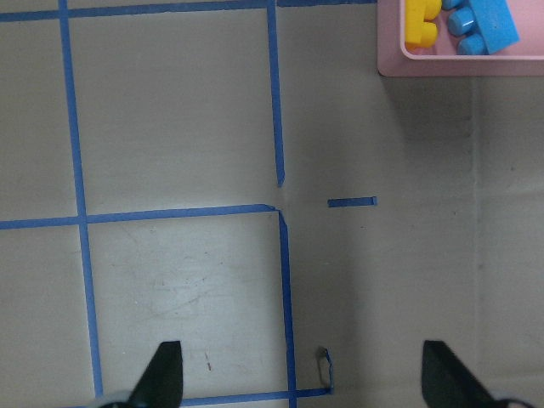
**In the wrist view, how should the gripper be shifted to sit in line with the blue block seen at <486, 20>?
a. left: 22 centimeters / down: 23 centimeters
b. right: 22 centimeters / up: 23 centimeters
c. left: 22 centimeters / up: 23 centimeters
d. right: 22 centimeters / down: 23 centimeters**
b

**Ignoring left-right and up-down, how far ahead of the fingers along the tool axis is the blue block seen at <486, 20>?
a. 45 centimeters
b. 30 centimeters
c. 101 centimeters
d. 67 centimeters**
b

